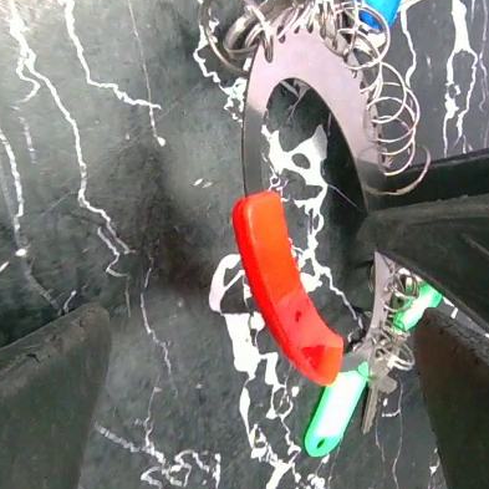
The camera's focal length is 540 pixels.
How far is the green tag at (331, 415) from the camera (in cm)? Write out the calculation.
Physical span ≈ 4.4 cm
Edges: (313, 457), (353, 370)
Span in the image = sqrt((353 - 313)^2 + (457 - 370)^2) = 96 px
Depth = focal length * physical span / span in the image = 540 * 4.4 / 96 = 24.8 cm
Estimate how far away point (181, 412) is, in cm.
18.3
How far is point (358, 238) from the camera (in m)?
0.20
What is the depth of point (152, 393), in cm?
17.2
